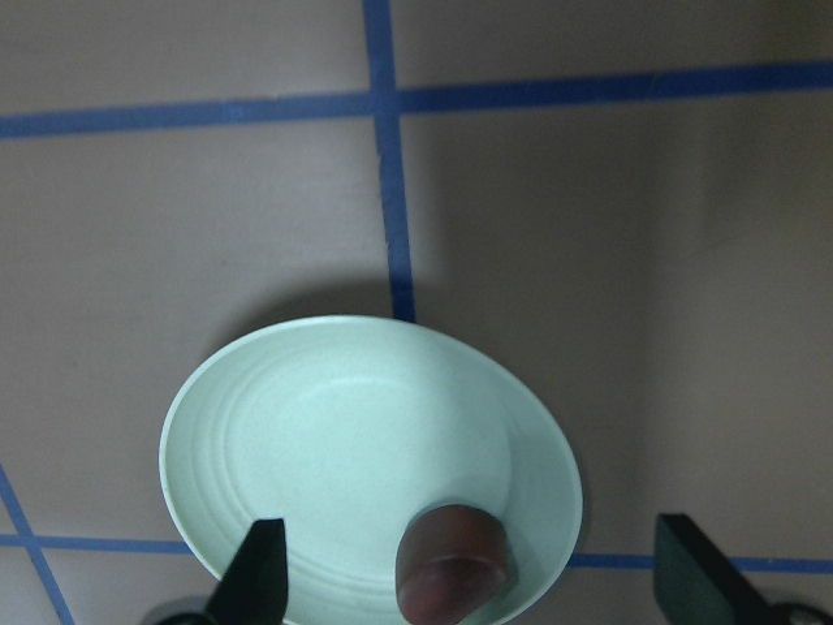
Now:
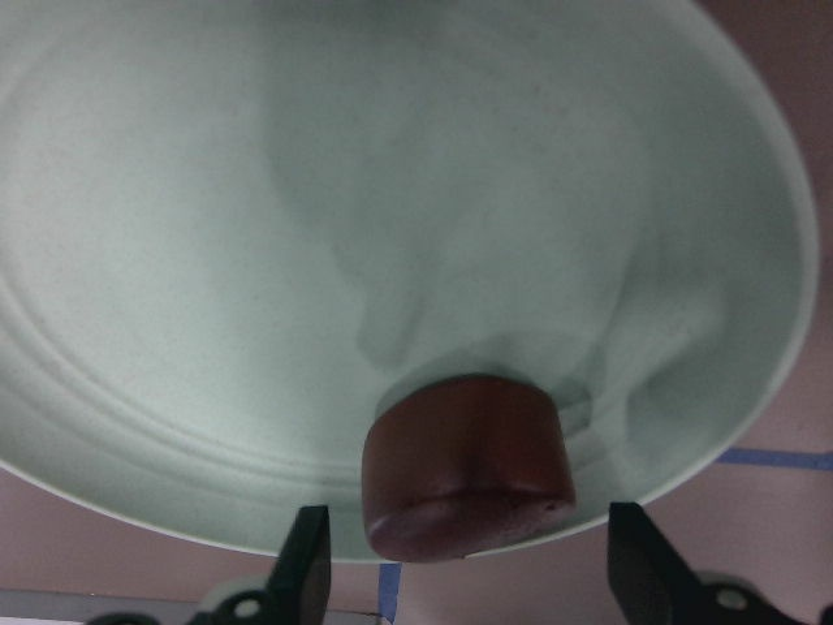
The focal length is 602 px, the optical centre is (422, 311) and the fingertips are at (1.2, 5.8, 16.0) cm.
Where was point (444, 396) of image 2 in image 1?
[439, 512]
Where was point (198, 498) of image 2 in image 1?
[305, 601]
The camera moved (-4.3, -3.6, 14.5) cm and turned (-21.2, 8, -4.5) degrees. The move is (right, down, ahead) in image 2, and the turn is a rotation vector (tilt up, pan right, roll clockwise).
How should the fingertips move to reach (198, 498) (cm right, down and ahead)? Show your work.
In image 1: (305, 601)
Lens distortion: small
Without the rotation = (305, 601) rotated by (21.2, -8, 4.5) degrees = (217, 352)
Parallax in y = 352 − 498 = -146 px
Pixels from centre = 352 − 311 = 41 px
Depth = (focal length × move down − pixels from centre × move ahead) ÷ parallax = (602 × (-3.6) − 41 × 14.5) ÷ (-146) = (-2167.2 − 594.5) ÷ (-146) = -2761.7 ÷ (-146) = 18.9 cm
Right of the camera = (x − centre x) × depth ÷ focal length = (198 − 422) × 18.9 ÷ 602 = -7.0 cm
Down from the camera = (y − centre y) × depth ÷ focal length = (498 − 311) × 18.9 ÷ 602 = 5.9 cm
From the fingertips = (right, down, depth) − fingertips = (-7.0, 5.9, 18.9) − (1.2, 5.8, 16.0) = (-8.2, 0.1, 2.9) cm
Between the fingers? no
